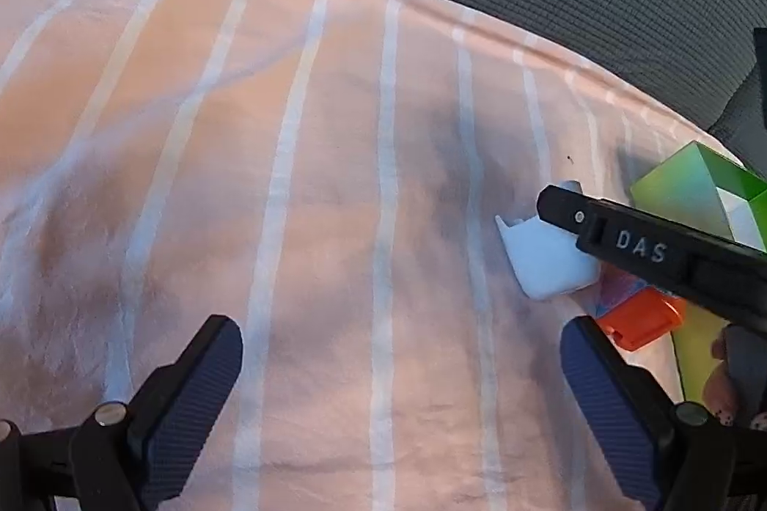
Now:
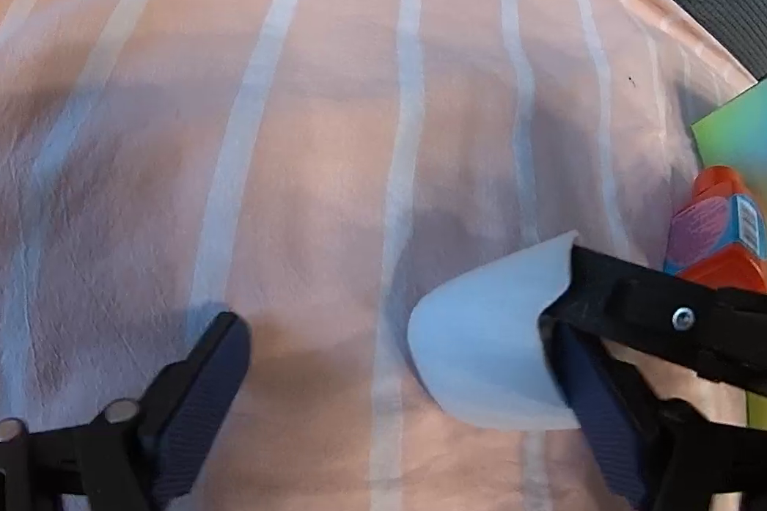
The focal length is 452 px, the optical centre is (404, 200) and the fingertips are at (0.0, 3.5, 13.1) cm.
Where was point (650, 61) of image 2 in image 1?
[589, 137]
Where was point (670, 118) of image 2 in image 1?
[609, 183]
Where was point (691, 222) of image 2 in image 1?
[618, 271]
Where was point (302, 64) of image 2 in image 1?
[308, 174]
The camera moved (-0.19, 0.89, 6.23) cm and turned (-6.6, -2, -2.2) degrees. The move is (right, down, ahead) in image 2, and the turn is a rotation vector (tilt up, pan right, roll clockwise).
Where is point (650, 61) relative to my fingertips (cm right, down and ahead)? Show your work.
In image 1: (589, 137)
Lens distortion: too large to triangulate
Depth by eye ≈ 25.1 cm
Right of the camera ≈ 15.9 cm
Down from the camera ≈ -9.0 cm
Offset = (right, down, depth) - fingertips = (15.9, -9.0, 25.1) - (0.0, 3.5, 13.1) = (15.9, -12.5, 12.0) cm
Between the fingers? no
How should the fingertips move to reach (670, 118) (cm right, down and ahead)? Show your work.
In image 1: (609, 183)
Lens distortion: too large to triangulate
Depth by eye ≈ 24.0 cm
Right of the camera ≈ 16.4 cm
Down from the camera ≈ -5.1 cm
Offset = (right, down, depth) - fingertips = (16.4, -5.1, 24.0) - (0.0, 3.5, 13.1) = (16.4, -8.6, 10.9) cm
Between the fingers? no
